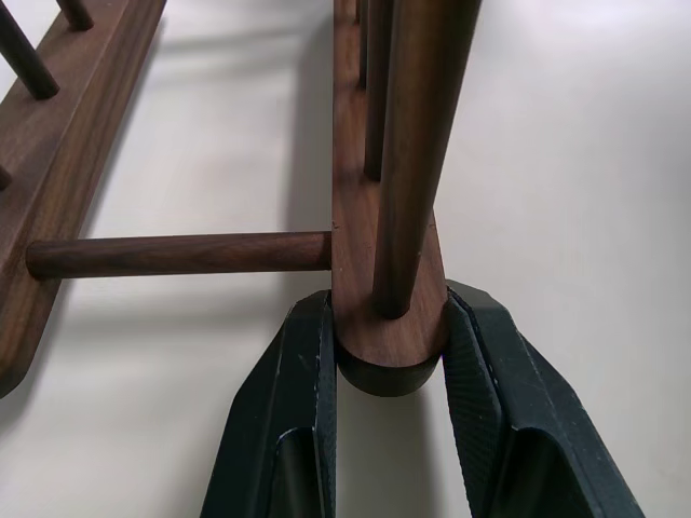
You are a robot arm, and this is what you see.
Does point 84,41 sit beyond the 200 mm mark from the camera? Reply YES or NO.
NO
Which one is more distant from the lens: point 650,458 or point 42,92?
point 42,92
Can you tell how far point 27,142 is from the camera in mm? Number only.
117
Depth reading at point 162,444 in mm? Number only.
101
